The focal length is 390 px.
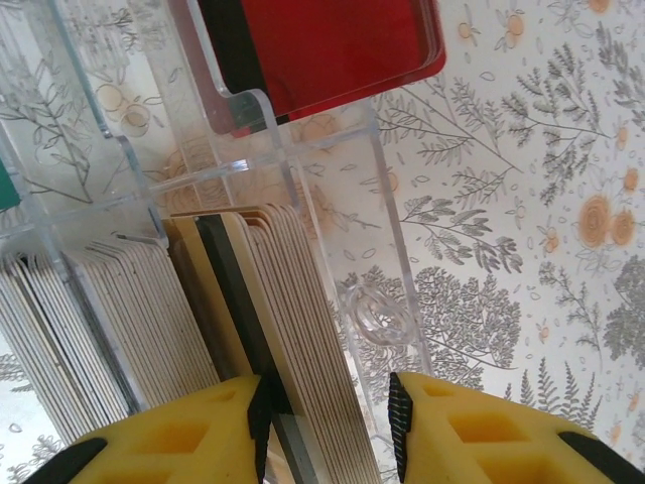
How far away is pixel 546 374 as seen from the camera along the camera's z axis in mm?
289

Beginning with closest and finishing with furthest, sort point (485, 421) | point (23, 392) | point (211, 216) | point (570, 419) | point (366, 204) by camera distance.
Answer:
point (485, 421) < point (211, 216) < point (23, 392) < point (366, 204) < point (570, 419)

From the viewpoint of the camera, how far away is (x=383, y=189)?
0.671 feet

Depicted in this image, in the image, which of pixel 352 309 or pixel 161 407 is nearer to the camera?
pixel 161 407

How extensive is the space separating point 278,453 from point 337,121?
0.467 ft

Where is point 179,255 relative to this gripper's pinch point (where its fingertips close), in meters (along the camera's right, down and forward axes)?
(-0.040, -0.032, 0.012)

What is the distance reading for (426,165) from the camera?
216 millimetres

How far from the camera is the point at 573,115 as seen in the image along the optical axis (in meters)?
0.270

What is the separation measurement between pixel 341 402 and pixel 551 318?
248 mm

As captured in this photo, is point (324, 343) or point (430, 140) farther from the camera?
point (430, 140)

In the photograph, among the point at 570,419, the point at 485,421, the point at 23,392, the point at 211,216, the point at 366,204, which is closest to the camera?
the point at 485,421

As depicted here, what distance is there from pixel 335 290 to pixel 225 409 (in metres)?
0.127

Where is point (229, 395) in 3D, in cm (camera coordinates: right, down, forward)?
(-2.0, 3.2, 8.0)

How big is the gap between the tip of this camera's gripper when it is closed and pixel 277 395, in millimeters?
13

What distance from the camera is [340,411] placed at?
0.316 feet

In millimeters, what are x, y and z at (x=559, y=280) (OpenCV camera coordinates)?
(170, 28, 284)

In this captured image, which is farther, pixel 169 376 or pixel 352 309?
pixel 352 309

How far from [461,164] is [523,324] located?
0.124 metres

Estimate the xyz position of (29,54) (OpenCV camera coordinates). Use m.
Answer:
(-0.101, -0.063, 0.132)

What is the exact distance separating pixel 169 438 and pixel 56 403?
0.053m

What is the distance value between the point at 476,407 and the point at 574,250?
0.881 ft

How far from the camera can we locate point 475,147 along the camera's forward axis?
0.231 m

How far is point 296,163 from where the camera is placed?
18.1cm

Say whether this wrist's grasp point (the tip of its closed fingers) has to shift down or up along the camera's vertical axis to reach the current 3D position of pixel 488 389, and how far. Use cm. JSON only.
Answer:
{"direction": "down", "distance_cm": 6.3}

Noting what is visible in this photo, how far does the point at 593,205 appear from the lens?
29.2cm

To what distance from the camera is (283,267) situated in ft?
0.289

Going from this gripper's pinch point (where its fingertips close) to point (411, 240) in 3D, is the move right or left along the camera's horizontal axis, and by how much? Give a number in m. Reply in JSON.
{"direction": "right", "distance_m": 0.046}
